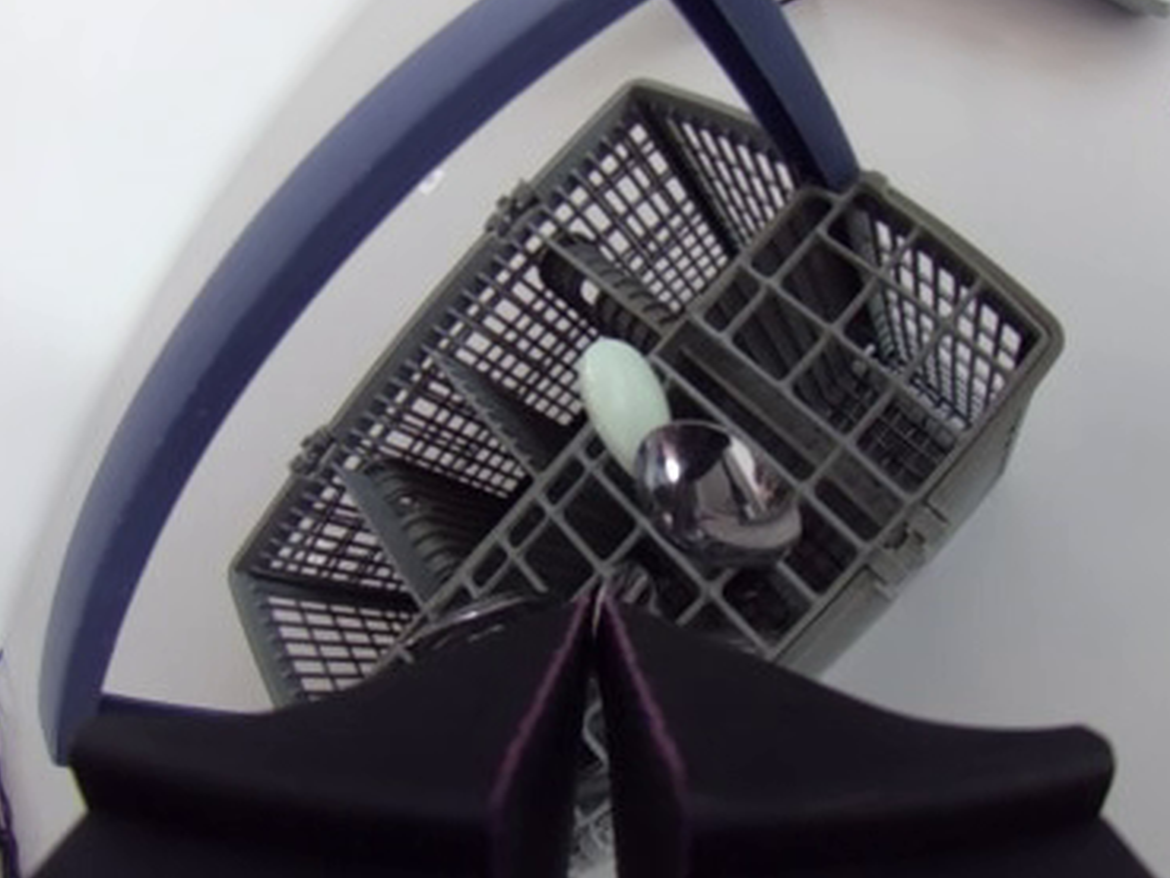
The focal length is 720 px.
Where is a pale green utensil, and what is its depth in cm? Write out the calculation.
Position in the image: (619, 394)
Endpoints: (580, 358), (652, 430)
Span in pixels = √((652 - 580)² + (430 - 358)²) = 102 px
Actual span ≈ 1.7 cm
Depth = focal length × actual span / span in pixels = 720 × 1.7 / 102 = 12.0 cm
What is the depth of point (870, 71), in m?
0.30
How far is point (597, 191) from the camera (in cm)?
22.2
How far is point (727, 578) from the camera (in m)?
0.15
